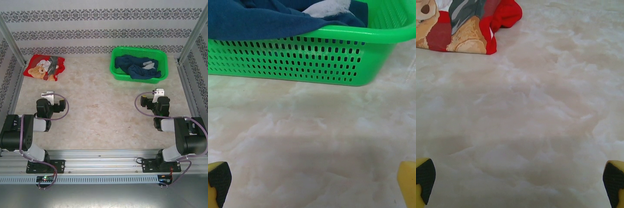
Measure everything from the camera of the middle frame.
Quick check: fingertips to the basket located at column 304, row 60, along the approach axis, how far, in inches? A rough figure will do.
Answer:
5 in from the fingertips.
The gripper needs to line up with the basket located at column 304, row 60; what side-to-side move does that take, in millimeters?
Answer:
Should be 10 mm left.
